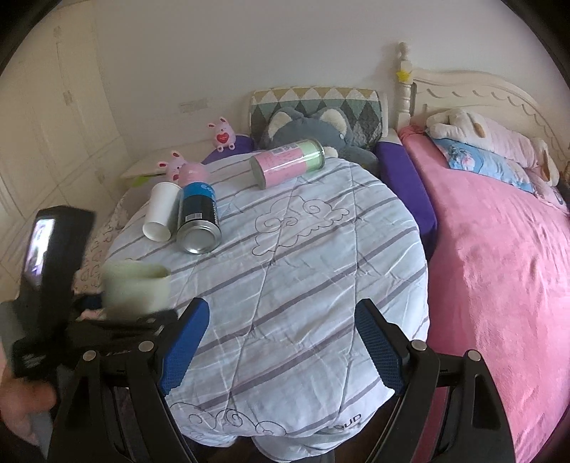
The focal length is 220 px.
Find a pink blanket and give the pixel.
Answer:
[499,267]

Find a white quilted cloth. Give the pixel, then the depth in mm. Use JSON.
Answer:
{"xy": [303, 285], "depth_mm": 246}

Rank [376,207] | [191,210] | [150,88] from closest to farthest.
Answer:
[191,210] < [376,207] < [150,88]

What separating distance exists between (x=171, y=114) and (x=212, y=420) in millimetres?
1730

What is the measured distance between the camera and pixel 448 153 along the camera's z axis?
0.668 metres

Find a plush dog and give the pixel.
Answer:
(473, 128)

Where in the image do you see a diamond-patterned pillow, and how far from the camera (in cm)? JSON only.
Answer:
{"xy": [316, 97], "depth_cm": 87.9}

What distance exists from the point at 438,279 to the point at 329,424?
1.649 ft

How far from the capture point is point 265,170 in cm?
35.5

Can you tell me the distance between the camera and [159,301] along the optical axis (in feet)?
0.531

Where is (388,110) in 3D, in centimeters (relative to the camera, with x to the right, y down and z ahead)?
(57.3, -71.8, 91.3)

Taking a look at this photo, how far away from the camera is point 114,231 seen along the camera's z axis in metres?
1.108

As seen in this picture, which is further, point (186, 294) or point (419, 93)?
point (419, 93)

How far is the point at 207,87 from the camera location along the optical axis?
1.066 metres

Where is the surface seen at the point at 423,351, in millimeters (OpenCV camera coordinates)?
(55, 41, 64)

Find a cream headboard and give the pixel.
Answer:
(480,89)

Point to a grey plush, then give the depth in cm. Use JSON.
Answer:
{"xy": [314, 131], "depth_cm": 83.6}

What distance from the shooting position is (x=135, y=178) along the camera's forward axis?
4.120ft

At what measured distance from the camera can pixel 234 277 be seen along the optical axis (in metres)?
0.267

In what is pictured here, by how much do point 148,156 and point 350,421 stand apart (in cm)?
197.1

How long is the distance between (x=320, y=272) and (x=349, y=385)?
134 mm

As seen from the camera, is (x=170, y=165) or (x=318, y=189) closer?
(x=318, y=189)

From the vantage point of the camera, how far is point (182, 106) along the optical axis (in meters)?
1.191
